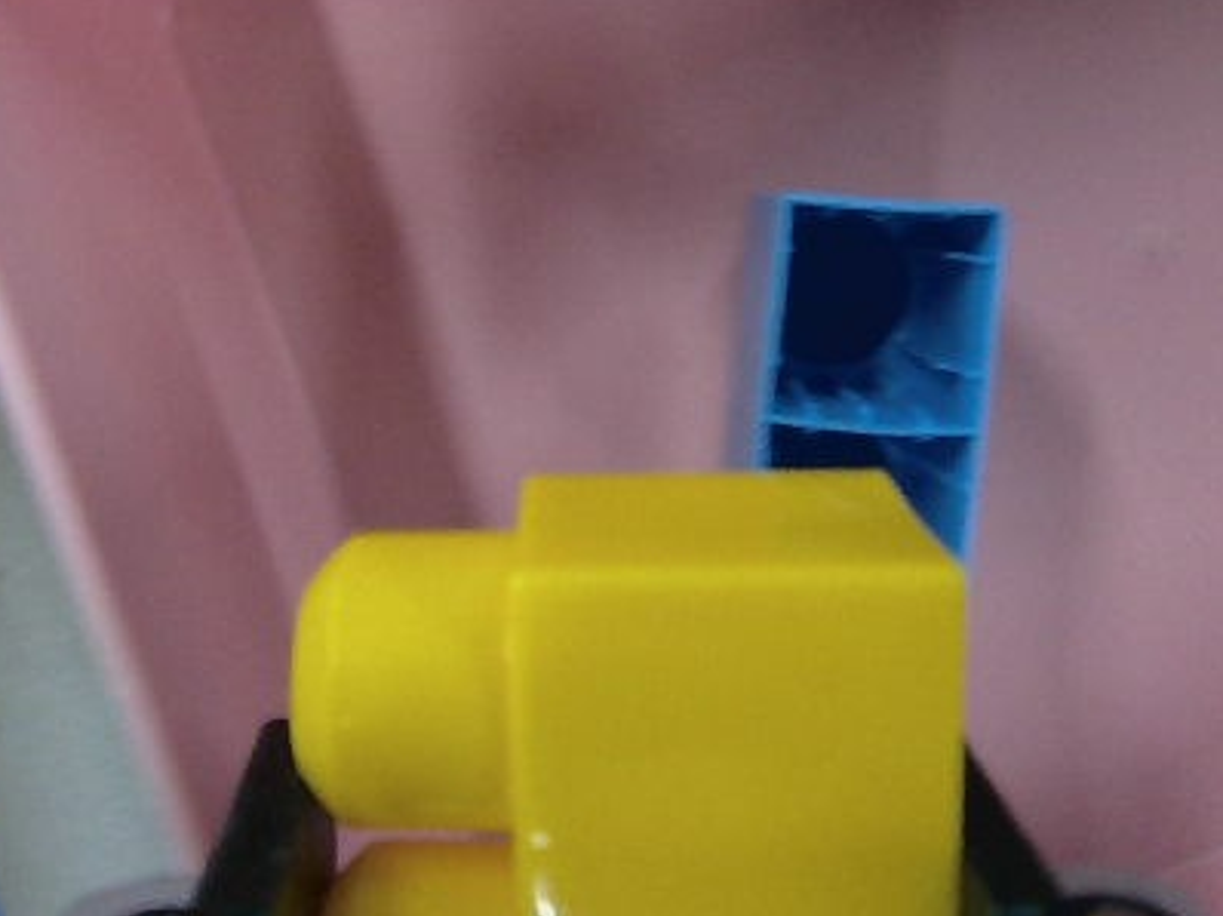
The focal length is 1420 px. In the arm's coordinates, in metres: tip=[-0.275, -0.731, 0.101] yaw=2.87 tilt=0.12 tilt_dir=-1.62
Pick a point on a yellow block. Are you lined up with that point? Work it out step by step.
Yellow block: pixel (696, 699)
Spot straight below the gripper: (616, 769)
Gap right in the image ~ 0.006 m
Gap up in the image ~ 0.018 m
Image right, in the arm's axes = (cos(yaw), sin(yaw)) = (cos(2.87), sin(2.87)) = (-0.963, 0.268)
Image up, in the arm's axes = (-sin(yaw), cos(yaw)) = (-0.268, -0.963)
Move = gap right * image right + gap up * image up = 0.006 * (-0.963, 0.268) + 0.018 * (-0.268, -0.963) = (-0.011, -0.016) m
New position = tip + move = (-0.275, -0.731) + (-0.011, -0.016) = (-0.286, -0.747) m
Distance to move = sqrt((-0.011)**2 + (-0.016)**2) = 0.019 m
Lined up (within 0.02 m)? 0.019 < 0.02, so yes
